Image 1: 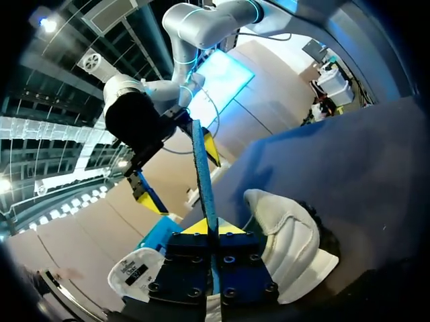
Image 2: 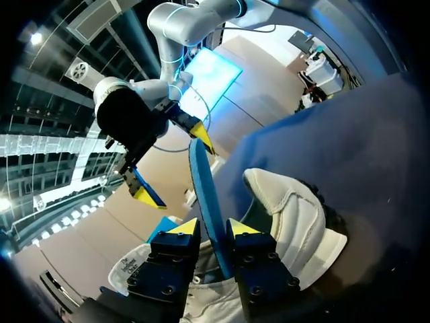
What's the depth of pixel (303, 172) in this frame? 0.22 meters
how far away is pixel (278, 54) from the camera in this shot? 1.94 meters
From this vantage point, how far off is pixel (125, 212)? 2.04 meters
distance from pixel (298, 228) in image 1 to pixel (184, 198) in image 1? 2.36 meters
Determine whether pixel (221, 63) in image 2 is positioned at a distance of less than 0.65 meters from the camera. no
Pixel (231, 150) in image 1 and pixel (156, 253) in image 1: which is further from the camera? pixel (231, 150) in image 1
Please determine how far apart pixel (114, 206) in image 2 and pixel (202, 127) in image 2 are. 2.63 meters
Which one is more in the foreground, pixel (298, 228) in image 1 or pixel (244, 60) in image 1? pixel (298, 228) in image 1
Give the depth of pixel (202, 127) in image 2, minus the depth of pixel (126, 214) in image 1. -1.84 meters
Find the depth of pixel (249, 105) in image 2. 2.03 meters
